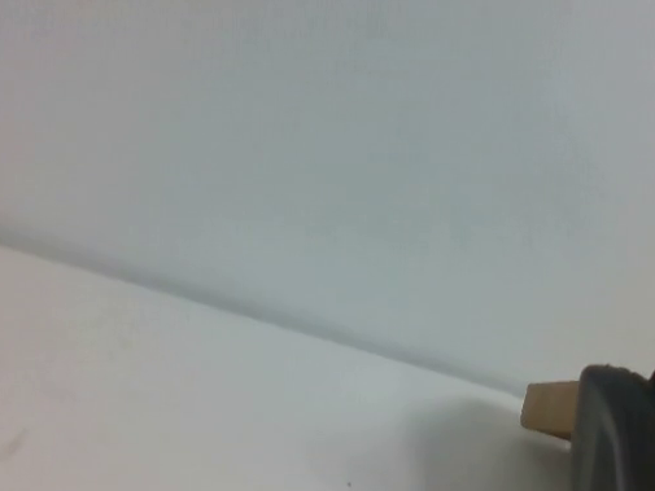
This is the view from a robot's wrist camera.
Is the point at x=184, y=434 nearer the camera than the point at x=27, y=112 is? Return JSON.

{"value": true}

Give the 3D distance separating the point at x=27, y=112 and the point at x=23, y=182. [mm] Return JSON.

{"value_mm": 72}

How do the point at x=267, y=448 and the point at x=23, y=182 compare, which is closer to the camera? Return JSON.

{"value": "point at x=267, y=448"}

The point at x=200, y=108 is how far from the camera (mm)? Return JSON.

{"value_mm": 713}

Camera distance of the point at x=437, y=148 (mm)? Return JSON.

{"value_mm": 707}

